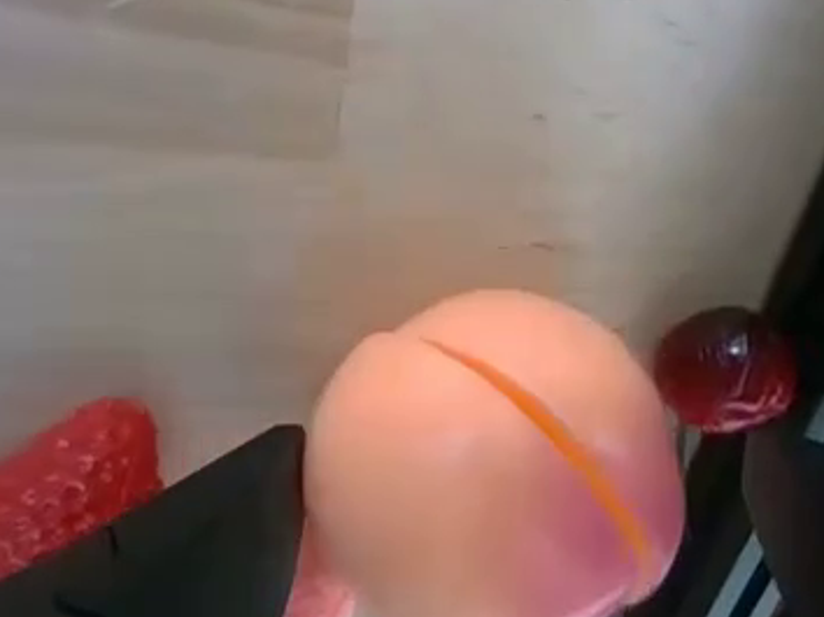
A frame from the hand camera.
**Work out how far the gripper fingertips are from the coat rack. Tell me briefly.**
I don't see a coat rack.

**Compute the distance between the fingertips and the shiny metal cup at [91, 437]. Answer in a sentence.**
No shiny metal cup in view, so I can't say.

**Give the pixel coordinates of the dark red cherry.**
[725, 366]

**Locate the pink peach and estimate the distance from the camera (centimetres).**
[492, 483], 9cm

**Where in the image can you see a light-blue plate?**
There isn't a light-blue plate in this view.

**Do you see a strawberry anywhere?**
yep

